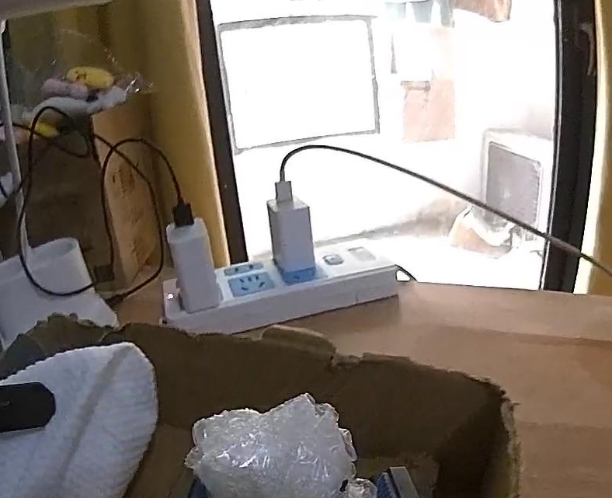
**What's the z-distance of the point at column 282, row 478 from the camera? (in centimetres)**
9.9 cm.

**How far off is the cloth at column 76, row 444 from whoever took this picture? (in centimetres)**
17.1 cm.

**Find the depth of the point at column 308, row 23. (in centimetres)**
172.6 cm.

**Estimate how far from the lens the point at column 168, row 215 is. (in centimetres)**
51.9 cm.

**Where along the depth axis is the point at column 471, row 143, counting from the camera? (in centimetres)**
163.6 cm.

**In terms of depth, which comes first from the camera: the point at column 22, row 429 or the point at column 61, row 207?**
The point at column 22, row 429.

